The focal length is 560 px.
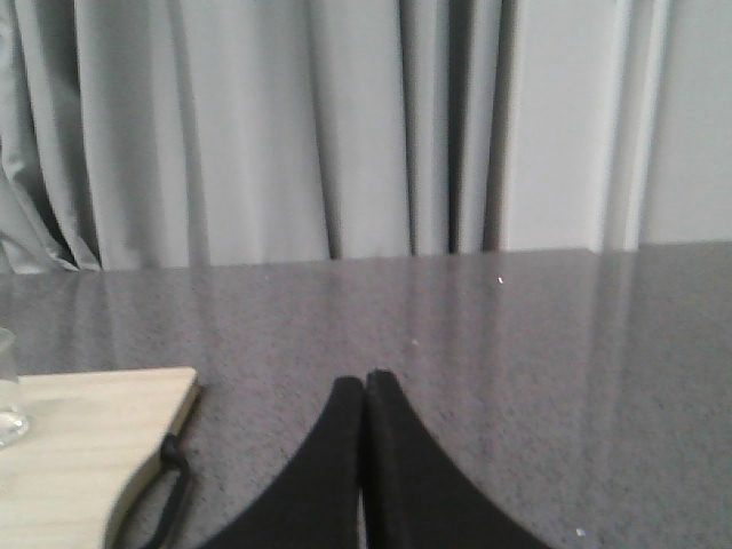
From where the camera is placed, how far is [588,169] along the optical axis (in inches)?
28.61

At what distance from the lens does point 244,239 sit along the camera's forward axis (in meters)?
0.754

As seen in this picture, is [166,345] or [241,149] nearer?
[166,345]

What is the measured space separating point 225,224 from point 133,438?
1.468ft

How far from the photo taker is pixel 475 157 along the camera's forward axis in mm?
726

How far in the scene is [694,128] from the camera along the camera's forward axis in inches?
27.93

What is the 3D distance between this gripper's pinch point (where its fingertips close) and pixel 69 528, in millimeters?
225

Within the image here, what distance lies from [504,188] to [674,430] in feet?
1.414

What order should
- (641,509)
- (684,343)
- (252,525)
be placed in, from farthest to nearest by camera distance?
(684,343) > (641,509) > (252,525)

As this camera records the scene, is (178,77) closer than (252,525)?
No

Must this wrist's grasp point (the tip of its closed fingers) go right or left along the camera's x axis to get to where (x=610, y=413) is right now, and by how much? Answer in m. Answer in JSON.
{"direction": "right", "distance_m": 0.163}

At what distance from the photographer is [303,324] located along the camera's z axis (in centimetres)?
54.6

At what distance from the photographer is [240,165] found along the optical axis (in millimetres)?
730

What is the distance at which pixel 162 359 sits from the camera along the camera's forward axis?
1.569 feet

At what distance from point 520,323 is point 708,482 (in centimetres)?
23.6

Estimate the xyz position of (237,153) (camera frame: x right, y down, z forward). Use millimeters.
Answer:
(-172, -140, 727)

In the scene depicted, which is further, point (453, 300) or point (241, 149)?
point (241, 149)

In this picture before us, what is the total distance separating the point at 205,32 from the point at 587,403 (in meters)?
0.599

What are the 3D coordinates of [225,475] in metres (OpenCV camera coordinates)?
(-0.084, 0.124, 0.329)

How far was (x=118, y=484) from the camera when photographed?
295 millimetres

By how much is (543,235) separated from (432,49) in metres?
0.283

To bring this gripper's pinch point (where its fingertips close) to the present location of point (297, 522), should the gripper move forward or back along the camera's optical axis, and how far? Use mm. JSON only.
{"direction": "back", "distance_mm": 51}

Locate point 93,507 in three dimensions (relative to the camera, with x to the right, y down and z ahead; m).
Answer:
(-0.137, 0.121, 0.279)

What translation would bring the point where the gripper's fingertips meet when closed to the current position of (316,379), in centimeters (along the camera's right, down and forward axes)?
(-4.3, 6.0, 32.1)

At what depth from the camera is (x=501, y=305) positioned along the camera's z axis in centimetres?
58.0

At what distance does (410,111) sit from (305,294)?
0.274 meters

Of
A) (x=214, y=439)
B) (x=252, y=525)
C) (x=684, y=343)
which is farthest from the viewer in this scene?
(x=684, y=343)
